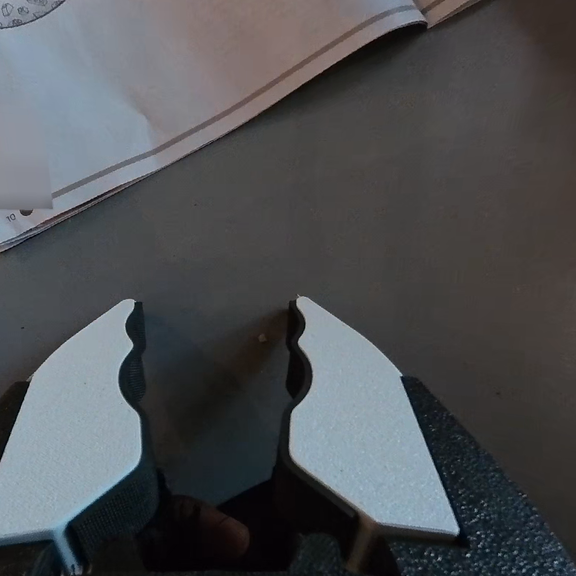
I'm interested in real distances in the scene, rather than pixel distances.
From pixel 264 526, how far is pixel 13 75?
0.195 meters

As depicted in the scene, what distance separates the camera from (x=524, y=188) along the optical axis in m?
0.176

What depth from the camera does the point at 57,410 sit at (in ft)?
0.243

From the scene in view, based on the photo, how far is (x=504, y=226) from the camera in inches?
6.72

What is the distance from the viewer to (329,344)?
0.344 ft

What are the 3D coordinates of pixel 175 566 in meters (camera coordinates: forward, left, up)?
(0.116, 0.037, -0.091)

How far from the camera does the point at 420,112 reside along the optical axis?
6.98 inches

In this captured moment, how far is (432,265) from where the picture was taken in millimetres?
162

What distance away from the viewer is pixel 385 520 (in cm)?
6.3

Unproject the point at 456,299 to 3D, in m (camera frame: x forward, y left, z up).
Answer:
(0.160, -0.059, -0.006)

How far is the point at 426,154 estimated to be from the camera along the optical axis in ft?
0.568

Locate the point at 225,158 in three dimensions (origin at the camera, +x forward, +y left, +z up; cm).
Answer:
(15.8, 2.6, 4.9)

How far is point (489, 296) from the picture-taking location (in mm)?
162
